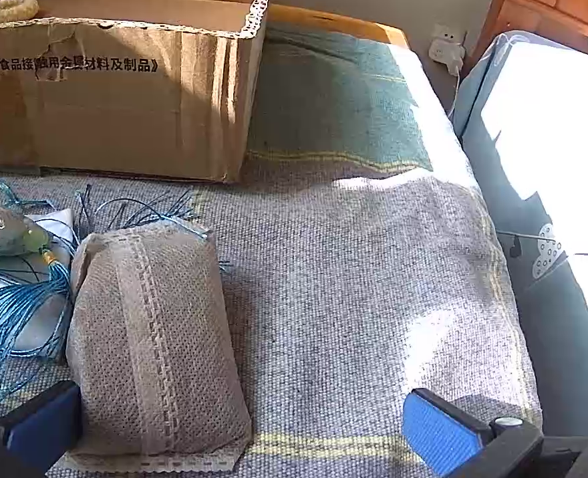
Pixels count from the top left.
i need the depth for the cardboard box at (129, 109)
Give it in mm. 194 mm
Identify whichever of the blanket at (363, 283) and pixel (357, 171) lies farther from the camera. pixel (357, 171)
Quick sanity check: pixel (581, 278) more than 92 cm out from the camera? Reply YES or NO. NO
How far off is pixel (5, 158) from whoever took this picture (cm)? 20.8 cm
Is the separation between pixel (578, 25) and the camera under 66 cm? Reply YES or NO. NO
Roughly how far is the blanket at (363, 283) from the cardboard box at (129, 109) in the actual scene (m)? 0.120 m
